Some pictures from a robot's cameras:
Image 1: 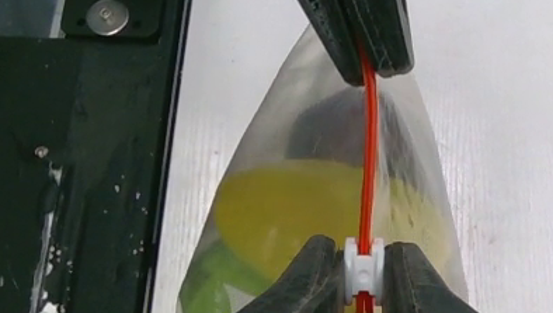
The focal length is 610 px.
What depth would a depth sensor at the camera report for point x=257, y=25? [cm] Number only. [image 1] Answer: 45.8
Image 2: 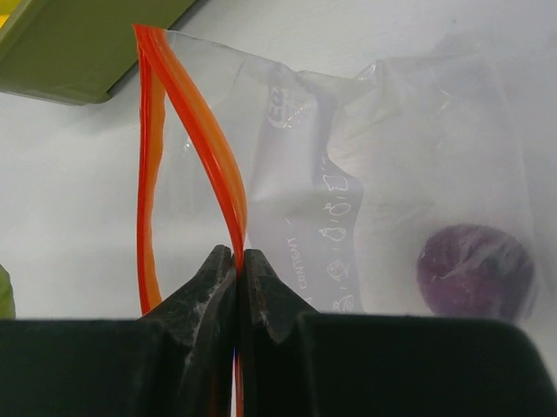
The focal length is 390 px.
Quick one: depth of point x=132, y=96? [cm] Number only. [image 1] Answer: 44.6
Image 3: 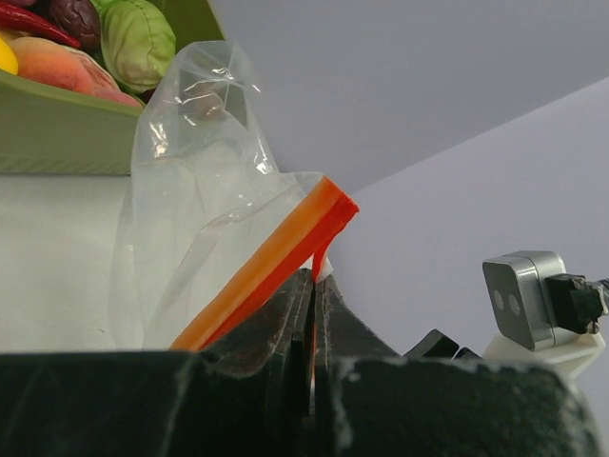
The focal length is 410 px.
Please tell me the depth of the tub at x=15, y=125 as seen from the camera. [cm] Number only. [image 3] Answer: 28.3
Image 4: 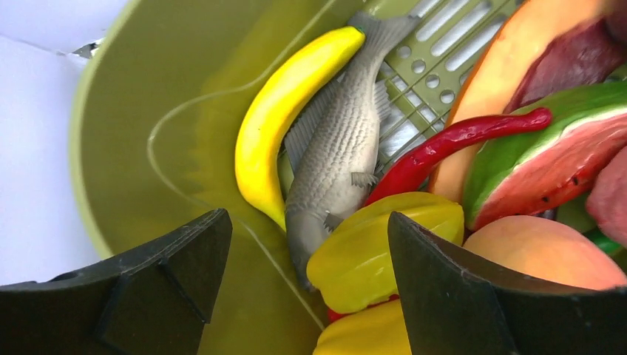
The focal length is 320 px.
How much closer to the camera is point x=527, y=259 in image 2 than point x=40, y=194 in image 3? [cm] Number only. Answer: 10.9
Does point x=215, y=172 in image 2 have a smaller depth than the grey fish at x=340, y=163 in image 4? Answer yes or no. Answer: Yes
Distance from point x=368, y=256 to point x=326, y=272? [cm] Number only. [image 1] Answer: 1.7
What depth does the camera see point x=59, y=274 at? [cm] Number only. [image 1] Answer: 40.9
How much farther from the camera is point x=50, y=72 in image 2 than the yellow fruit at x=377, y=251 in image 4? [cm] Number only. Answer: 19.0
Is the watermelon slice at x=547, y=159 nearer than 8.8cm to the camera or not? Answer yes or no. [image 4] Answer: No
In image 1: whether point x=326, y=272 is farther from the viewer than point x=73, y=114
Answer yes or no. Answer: No
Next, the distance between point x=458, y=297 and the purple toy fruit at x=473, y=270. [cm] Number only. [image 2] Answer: 2.5
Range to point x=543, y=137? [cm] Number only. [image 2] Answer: 30.5
